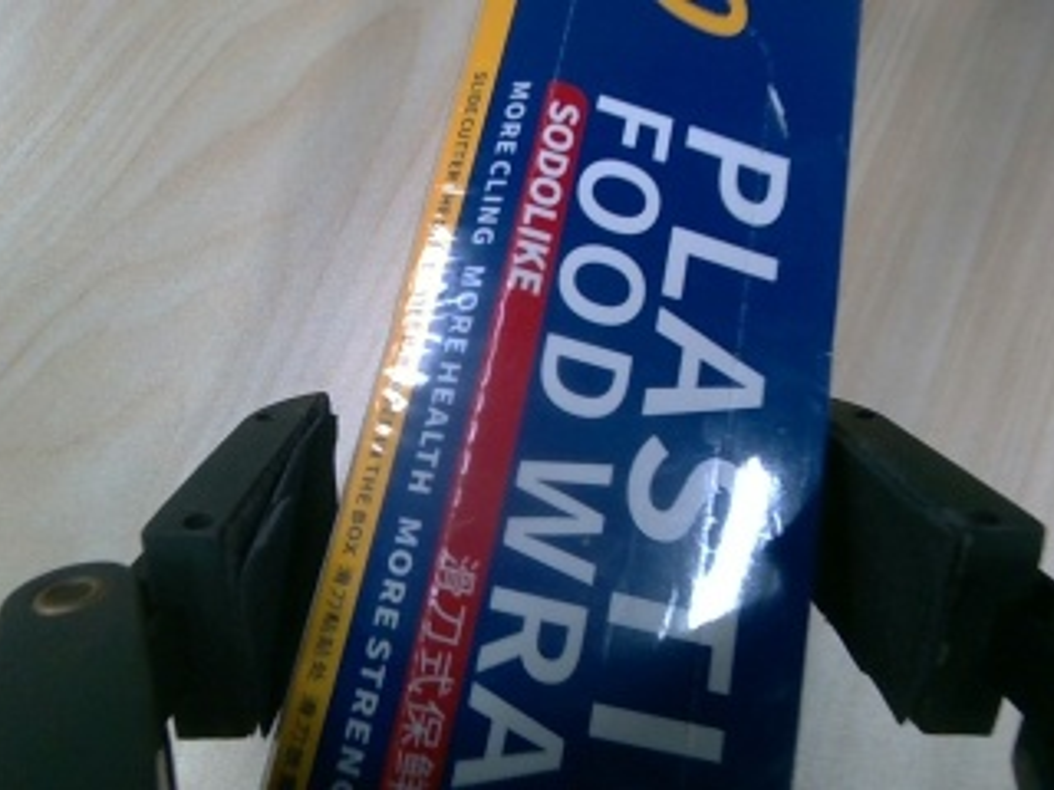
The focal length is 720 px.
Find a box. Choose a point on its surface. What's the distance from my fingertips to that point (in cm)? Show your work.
Where the fingertips would meet: pixel (548, 442), depth ≈ 11.4 cm
Box: pixel (558, 620), depth ≈ 6.5 cm
Forward = object depth - fingertip depth = 6.5 - 11.4 = -4.9 cm
Right of the fingertips ≈ -0.3 cm
Down from the fingertips ≈ 1.3 cm
Distance = √(forward² + right² + down²) = √((-4.9)² + (-0.3)² + 1.3²) = 5.1 cm
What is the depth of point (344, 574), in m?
0.07
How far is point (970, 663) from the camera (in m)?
0.06
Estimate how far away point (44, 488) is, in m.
0.12
